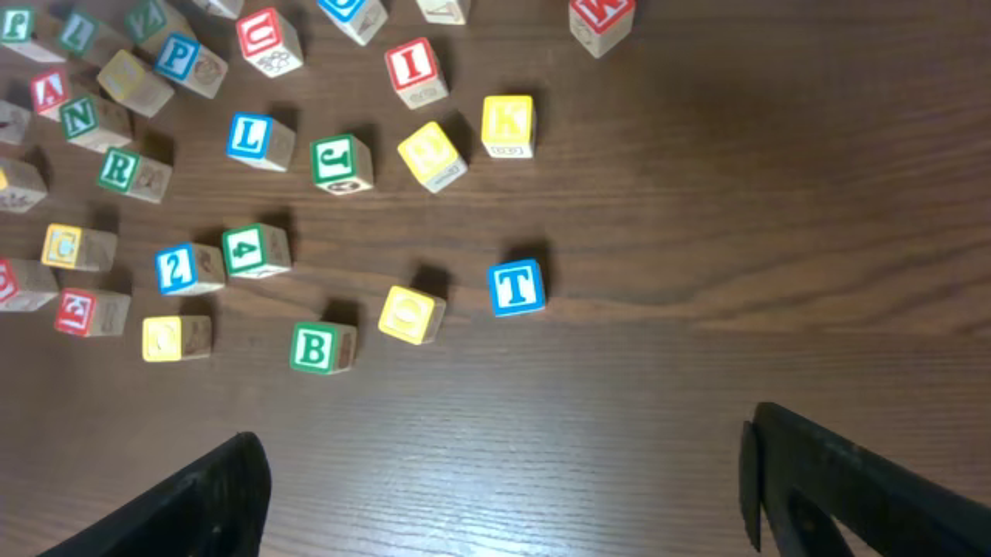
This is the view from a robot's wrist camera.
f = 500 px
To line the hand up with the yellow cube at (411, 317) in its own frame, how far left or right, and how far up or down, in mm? left 51mm / down 82mm
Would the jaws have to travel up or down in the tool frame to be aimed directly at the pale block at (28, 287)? down
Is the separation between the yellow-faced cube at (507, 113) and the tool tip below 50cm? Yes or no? yes
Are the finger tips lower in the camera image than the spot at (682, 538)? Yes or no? no
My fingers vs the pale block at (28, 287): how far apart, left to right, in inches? left 13.7in
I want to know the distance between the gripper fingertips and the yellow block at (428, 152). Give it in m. 0.253m
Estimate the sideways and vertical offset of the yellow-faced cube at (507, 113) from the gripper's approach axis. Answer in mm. right 8mm / up 34mm
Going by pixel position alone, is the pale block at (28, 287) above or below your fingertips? above
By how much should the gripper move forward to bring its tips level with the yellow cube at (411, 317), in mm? 201mm
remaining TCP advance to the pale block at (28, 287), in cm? 26.1cm
